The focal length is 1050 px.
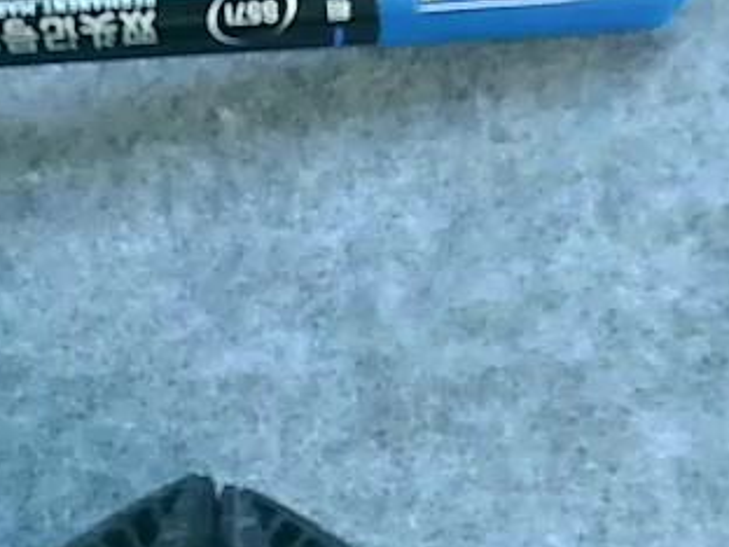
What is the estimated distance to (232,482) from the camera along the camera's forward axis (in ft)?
0.448

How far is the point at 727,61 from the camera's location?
0.482ft

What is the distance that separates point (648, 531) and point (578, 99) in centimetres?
5.8

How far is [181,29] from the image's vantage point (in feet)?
0.428

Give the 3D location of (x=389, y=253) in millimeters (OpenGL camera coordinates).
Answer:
(3, 3, -142)

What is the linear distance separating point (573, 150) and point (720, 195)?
20 millimetres

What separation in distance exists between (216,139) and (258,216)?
0.012 metres

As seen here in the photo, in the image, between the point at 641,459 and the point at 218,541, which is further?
the point at 641,459

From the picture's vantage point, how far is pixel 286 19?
13.2cm

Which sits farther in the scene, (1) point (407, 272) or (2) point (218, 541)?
(1) point (407, 272)

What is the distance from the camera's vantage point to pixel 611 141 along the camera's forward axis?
5.71 inches

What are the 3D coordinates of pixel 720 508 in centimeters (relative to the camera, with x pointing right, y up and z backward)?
(4.5, -3.0, -13.6)

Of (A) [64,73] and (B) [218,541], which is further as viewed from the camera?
(A) [64,73]

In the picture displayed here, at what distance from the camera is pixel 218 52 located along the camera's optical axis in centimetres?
13.4

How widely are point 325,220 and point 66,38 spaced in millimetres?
41

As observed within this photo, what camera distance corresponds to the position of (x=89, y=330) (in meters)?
0.140

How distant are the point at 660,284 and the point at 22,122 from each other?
89mm

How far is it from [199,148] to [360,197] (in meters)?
0.023

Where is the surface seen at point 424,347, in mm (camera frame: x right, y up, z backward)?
(8, -10, -140)

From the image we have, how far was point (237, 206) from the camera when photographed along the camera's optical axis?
143 mm

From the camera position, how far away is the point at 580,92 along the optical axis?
14.6cm
